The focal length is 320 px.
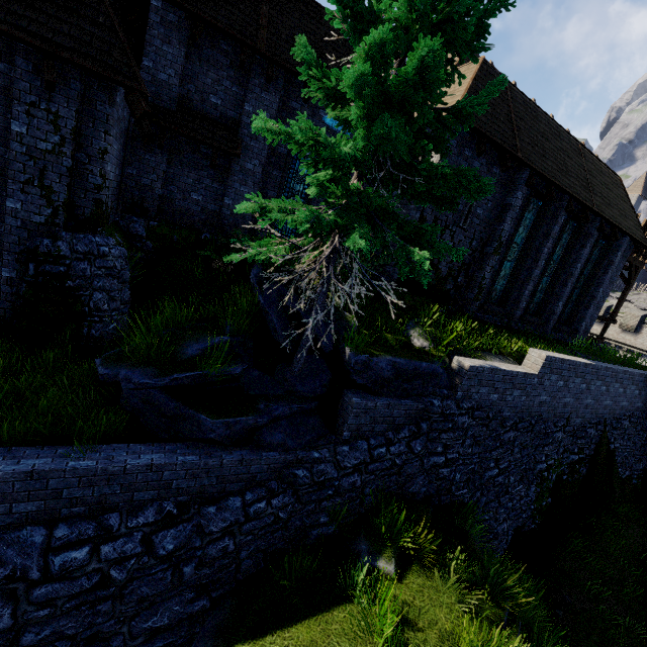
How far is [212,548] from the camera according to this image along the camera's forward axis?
19.0 ft

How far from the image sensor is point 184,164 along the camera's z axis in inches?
411

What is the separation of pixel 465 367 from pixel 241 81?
10985 mm

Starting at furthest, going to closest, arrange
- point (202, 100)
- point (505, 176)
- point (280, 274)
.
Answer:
point (505, 176), point (202, 100), point (280, 274)

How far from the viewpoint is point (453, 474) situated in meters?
8.56

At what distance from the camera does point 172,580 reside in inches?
217

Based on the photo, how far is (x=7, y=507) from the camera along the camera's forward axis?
456 centimetres

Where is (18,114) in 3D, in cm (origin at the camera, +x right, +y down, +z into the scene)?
(-597, -409, 633)

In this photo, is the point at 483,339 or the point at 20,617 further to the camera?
the point at 483,339

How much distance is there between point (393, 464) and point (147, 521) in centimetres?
495

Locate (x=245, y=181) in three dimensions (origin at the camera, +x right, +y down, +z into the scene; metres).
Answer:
(-2.70, -4.90, 11.16)

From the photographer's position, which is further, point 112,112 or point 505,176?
point 505,176

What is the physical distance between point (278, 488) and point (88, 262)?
21.5ft

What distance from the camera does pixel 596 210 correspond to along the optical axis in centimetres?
1446

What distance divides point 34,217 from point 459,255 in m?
8.91

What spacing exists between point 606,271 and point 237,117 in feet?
63.0

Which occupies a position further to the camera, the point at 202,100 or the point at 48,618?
the point at 202,100

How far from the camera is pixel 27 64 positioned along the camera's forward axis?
616 cm

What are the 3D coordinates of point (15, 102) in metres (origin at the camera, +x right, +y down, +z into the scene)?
(-5.96, -4.28, 6.26)

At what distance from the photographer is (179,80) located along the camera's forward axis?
31.3ft

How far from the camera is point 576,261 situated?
51.0 feet

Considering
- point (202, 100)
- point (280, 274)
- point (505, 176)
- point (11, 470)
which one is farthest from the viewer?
point (505, 176)

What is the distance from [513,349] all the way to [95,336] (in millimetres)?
12564
